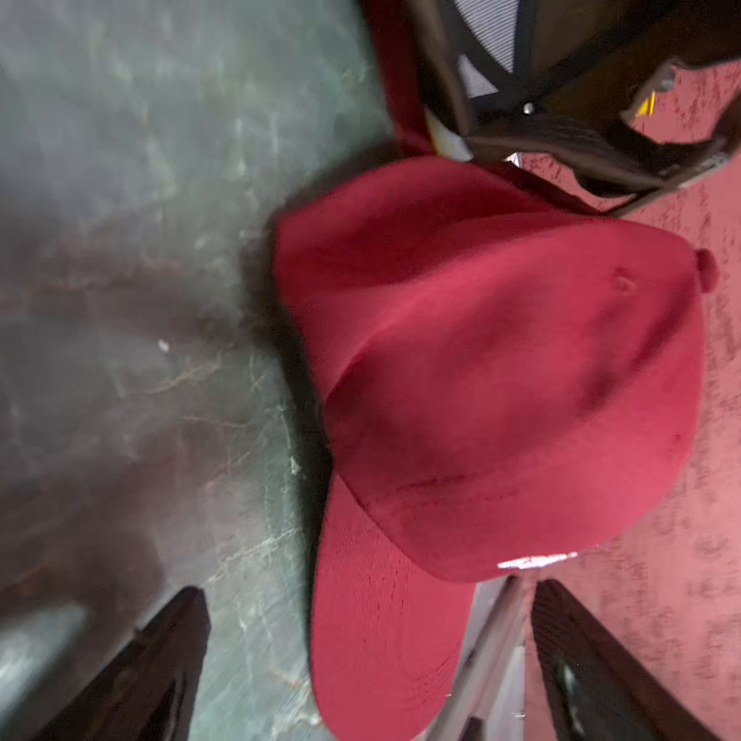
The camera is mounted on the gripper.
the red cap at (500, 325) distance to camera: 0.11 m
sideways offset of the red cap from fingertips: Right by 0.04 m
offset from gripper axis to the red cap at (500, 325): Right by 0.04 m, up by 0.05 m
